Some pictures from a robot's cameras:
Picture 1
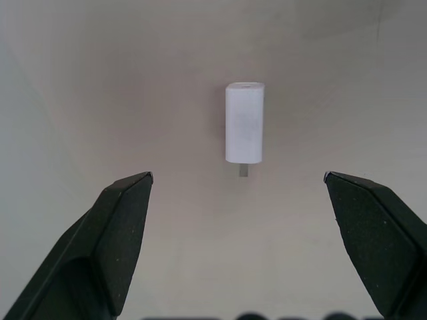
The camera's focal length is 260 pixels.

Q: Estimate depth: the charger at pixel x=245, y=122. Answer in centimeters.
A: About 16 centimeters.
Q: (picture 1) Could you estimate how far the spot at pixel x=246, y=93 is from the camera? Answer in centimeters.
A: About 16 centimeters.
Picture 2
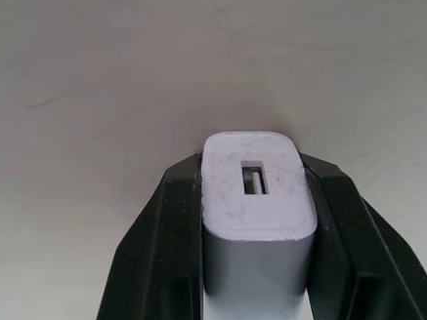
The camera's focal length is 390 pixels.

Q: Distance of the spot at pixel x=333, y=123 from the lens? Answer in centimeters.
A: About 10 centimeters.
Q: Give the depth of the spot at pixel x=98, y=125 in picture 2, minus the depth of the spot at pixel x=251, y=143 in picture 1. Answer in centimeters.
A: -7 centimeters.
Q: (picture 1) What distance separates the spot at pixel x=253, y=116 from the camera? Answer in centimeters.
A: About 16 centimeters.
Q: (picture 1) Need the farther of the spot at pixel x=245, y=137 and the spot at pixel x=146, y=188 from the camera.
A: The spot at pixel x=245, y=137.
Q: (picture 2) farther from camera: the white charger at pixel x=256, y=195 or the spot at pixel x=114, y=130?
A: The spot at pixel x=114, y=130.
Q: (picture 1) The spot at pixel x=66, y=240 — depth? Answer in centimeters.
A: About 6 centimeters.
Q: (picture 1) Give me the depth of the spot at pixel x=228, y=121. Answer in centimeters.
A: About 17 centimeters.
